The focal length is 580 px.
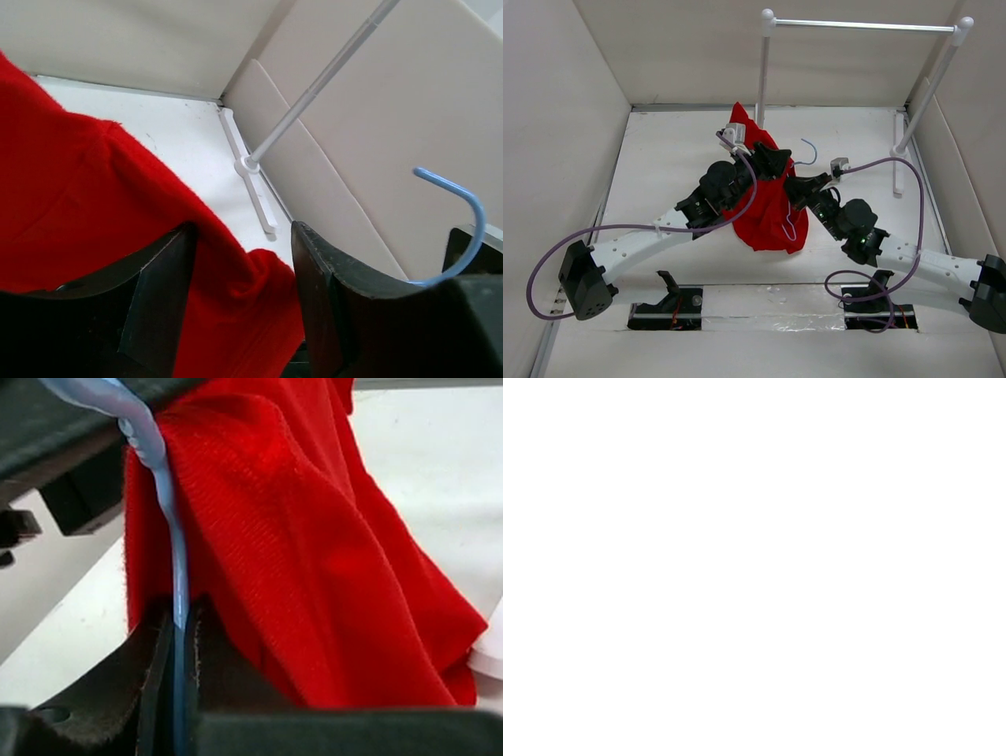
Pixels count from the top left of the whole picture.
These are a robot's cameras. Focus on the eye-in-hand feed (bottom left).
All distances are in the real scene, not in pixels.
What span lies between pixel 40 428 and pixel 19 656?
65.8 cm

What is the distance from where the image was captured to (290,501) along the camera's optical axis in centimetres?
12.3

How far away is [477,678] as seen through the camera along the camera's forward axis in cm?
42.0

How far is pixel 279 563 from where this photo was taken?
0.123 metres

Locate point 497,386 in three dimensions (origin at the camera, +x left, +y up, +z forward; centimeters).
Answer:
(-26.9, 19.8, 63.9)

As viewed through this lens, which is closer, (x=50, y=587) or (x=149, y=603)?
(x=149, y=603)

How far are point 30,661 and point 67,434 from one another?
0.639 metres

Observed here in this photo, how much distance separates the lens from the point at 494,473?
1.800 ft

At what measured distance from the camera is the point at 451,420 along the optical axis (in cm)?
63.2

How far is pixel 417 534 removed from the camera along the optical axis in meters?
0.541

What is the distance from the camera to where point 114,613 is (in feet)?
2.199

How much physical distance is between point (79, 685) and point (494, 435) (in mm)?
584

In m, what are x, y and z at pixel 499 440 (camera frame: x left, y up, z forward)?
(-0.242, 0.125, 0.577)

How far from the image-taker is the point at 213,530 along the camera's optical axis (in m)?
0.112

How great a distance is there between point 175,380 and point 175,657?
0.050 m

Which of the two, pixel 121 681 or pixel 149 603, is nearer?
pixel 121 681

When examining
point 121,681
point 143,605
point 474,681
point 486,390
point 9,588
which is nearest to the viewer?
point 121,681
